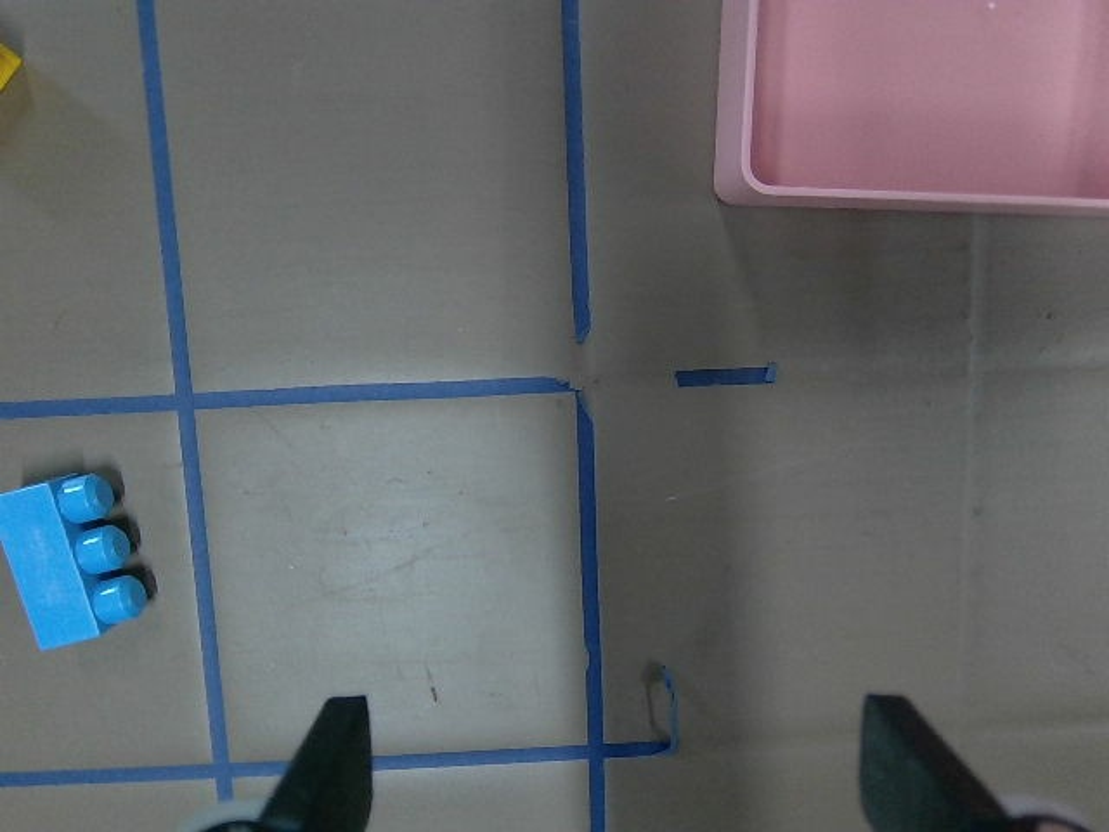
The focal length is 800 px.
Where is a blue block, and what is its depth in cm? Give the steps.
Pixel: (73, 583)
Endpoints: (47, 481), (99, 635)
Size in the image = sqrt((99 - 47)^2 + (635 - 481)^2) = 163 px
Physical size: about 9.5 cm
Distance from the camera = focal length * physical size / size in the image = 800 * 9.5 / 163 = 46.6 cm
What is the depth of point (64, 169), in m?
0.464
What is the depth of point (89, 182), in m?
0.466
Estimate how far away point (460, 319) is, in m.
0.482
